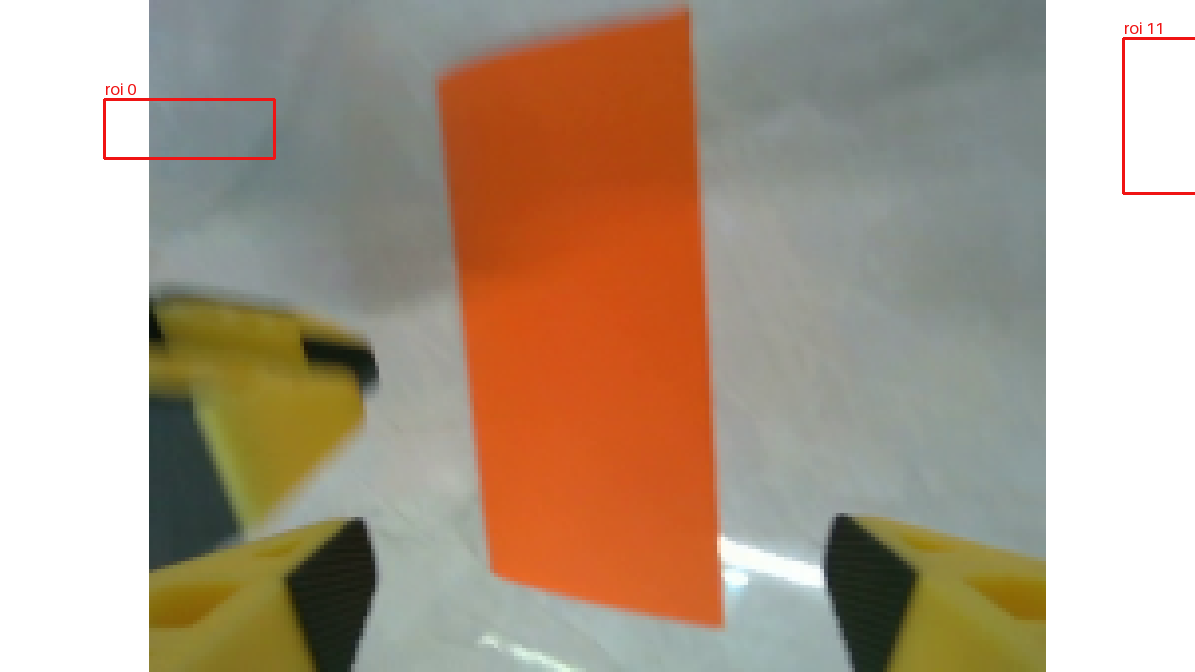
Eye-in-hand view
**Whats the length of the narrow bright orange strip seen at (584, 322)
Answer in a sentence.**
The overall length of the narrow bright orange strip seen at (584, 322) works out to 195 mm.

